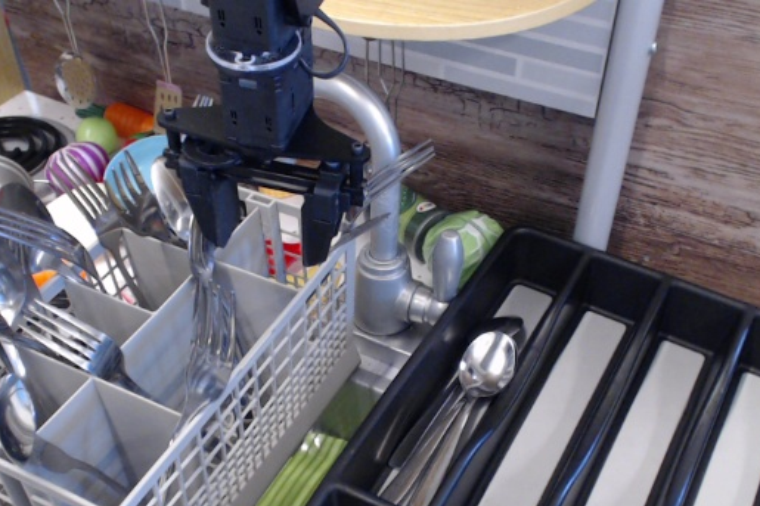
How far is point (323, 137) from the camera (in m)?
0.410
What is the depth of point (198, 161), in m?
0.420
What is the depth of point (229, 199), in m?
0.457
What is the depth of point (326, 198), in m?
0.410
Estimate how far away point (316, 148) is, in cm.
40.4
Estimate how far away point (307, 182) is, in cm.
41.9
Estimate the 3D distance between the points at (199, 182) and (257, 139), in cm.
4.1
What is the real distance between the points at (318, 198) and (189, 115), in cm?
7.3
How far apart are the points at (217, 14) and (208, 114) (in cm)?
6.5
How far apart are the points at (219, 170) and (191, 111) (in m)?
0.030
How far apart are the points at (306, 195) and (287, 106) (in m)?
0.041
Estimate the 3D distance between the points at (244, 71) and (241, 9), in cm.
2.4
